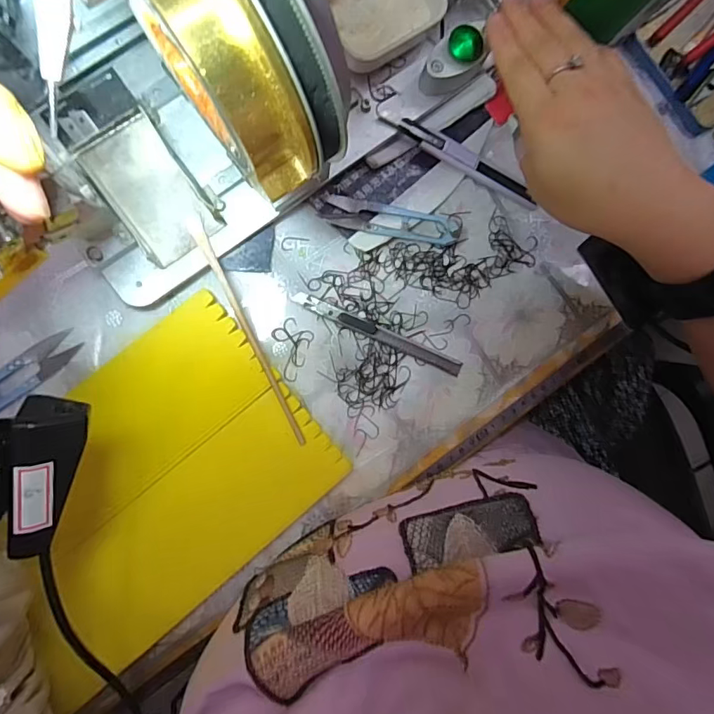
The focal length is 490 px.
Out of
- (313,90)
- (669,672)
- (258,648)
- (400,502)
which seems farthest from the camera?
(400,502)

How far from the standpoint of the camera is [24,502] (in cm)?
22.4

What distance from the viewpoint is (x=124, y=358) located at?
0.318 meters

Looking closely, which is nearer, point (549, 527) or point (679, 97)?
point (549, 527)

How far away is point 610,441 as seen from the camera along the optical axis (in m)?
0.534

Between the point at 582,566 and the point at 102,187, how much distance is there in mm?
346

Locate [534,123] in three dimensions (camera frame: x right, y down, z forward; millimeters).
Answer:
(102, -135, 269)

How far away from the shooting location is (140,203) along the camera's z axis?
1.025ft

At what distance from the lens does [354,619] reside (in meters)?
0.242

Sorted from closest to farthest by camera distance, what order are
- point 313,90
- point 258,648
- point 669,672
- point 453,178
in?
point 313,90 → point 669,672 → point 258,648 → point 453,178

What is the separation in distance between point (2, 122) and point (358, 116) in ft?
0.767

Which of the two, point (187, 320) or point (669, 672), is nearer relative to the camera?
point (669, 672)

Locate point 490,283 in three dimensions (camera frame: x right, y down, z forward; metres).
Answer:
(0.101, -0.057, 0.363)

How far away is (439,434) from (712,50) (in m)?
0.375

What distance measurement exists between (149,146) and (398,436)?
261mm

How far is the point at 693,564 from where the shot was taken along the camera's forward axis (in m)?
0.217

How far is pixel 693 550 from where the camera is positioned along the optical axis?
21.9 centimetres

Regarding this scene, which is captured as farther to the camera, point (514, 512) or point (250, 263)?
point (250, 263)

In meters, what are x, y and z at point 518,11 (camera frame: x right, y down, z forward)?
(0.100, -0.216, 0.285)

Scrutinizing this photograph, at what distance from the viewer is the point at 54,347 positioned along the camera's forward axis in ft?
1.083

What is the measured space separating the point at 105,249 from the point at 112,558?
0.649 feet

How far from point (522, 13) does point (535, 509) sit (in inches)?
11.69

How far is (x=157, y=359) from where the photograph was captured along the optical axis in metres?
0.321
